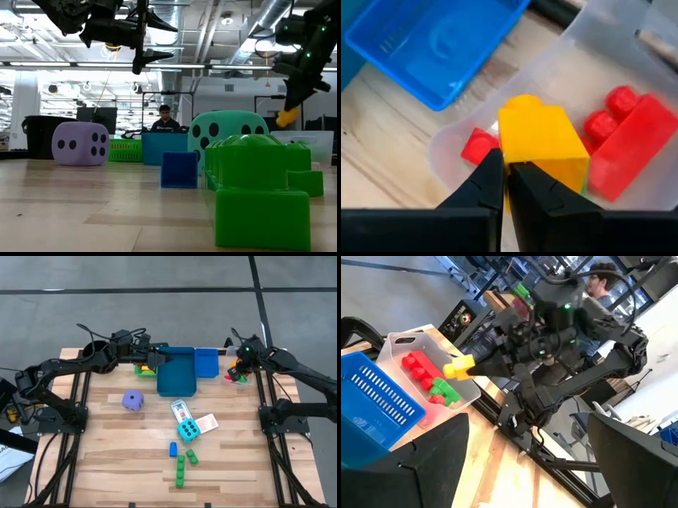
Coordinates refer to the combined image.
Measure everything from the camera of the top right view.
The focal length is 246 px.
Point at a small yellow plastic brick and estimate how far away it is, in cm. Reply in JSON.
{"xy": [543, 140], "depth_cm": 9.9}
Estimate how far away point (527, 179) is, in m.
0.076
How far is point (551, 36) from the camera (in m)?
0.261
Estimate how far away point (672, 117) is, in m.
0.203
